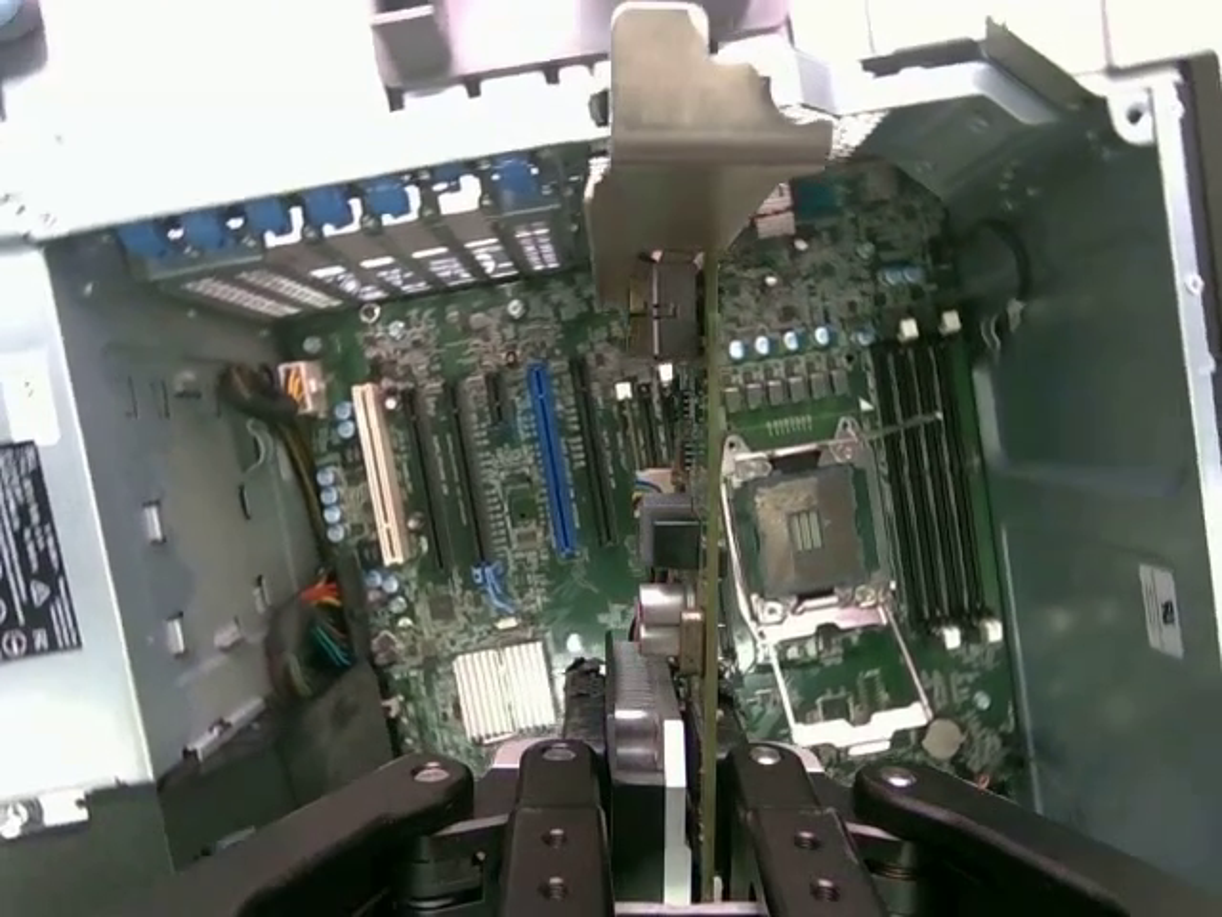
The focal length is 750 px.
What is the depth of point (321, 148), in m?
0.210
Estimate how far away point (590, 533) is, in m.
0.366
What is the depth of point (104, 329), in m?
0.238
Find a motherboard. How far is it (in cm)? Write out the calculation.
Pixel: (493, 438)
Edges: (368, 628), (977, 460)
Size in the image = √((977 − 368)² + (628 − 460)²) = 632 px
Actual size ≈ 30.9 cm
Distance from the camera = focal length × actual size / size in the image = 750 × 30.9 / 632 = 36.7 cm
